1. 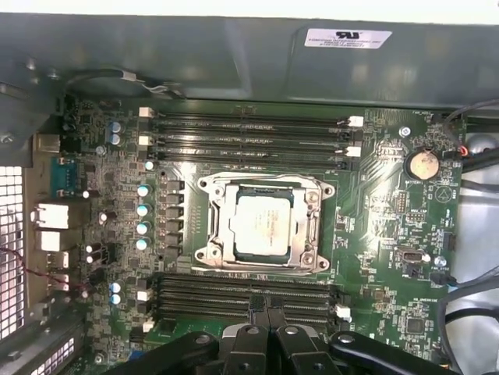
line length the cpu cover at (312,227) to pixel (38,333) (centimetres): 21.5
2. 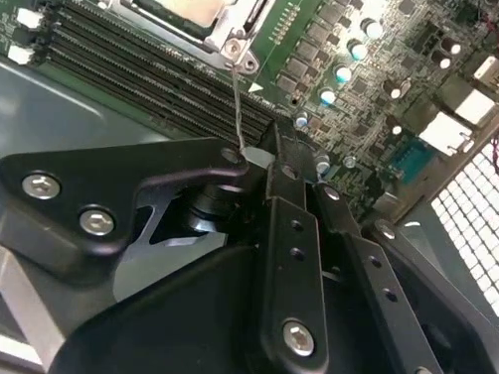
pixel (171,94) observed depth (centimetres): 22.3
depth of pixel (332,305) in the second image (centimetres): 8.3
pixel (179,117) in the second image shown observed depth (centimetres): 23.1
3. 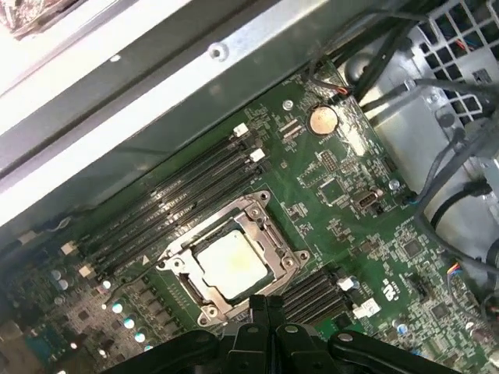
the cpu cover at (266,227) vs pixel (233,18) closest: pixel (233,18)
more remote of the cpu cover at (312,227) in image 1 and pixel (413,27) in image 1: cpu cover at (312,227) in image 1
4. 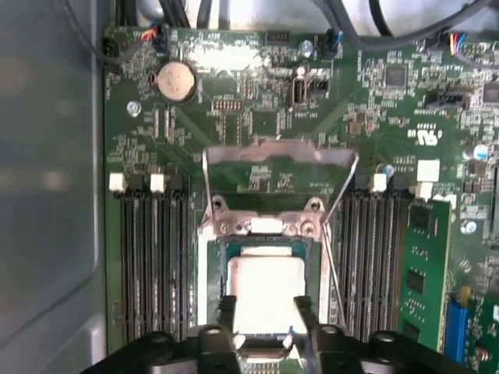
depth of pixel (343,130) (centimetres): 17.6
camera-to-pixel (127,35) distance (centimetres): 16.8
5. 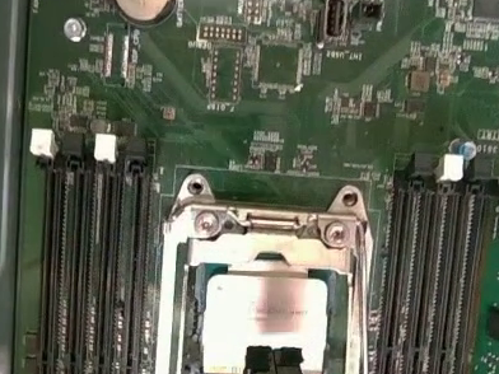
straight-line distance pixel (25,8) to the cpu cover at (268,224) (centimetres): 11.4
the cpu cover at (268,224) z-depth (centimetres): 18.0
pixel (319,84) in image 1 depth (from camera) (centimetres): 18.3
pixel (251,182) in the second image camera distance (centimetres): 11.4
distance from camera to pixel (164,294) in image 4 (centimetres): 17.7
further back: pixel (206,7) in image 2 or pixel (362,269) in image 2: pixel (206,7) in image 2
